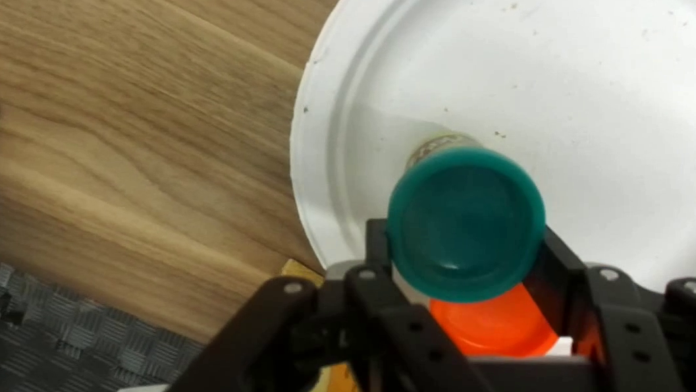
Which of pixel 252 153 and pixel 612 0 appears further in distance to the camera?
pixel 252 153

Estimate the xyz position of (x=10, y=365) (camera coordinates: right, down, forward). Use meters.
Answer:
(-0.276, 0.139, 0.414)

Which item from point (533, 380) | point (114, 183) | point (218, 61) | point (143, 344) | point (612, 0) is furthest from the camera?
point (143, 344)

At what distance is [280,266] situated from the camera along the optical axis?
9.87 inches

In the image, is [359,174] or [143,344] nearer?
[359,174]

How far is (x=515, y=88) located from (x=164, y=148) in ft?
0.52

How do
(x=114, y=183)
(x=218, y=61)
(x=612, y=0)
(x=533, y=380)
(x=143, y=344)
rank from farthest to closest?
(x=143, y=344) → (x=114, y=183) → (x=218, y=61) → (x=612, y=0) → (x=533, y=380)

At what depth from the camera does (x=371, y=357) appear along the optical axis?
0.10m

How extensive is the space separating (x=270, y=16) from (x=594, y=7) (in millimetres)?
126

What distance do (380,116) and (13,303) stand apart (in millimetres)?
438

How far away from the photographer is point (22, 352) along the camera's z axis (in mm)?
431

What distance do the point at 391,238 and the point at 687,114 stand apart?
0.455 ft

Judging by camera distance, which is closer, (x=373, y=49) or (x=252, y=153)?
(x=373, y=49)

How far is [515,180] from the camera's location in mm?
143

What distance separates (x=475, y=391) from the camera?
0.08 m

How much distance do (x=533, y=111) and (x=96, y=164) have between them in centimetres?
20.2

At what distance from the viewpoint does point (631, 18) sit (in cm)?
17.7

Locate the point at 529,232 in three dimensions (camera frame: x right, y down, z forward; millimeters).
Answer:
(57, 12, 149)

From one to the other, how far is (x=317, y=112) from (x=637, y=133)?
0.439ft

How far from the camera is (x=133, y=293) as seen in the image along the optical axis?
0.888 feet

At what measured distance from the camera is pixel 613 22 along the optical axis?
0.587 feet

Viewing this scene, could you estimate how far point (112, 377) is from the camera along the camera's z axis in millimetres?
451

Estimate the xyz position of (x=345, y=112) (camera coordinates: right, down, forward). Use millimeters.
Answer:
(-1, -34, 195)
